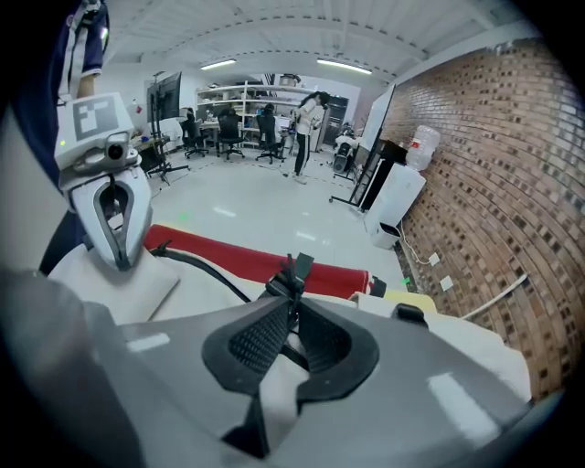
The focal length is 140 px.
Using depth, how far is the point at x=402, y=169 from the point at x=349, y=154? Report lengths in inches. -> 86.0
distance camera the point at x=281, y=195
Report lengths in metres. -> 1.834
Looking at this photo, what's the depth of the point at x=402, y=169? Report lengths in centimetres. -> 104.2
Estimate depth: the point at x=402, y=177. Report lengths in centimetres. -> 105.1
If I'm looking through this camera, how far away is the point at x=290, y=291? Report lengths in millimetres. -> 133
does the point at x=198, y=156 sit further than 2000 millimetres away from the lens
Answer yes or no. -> Yes
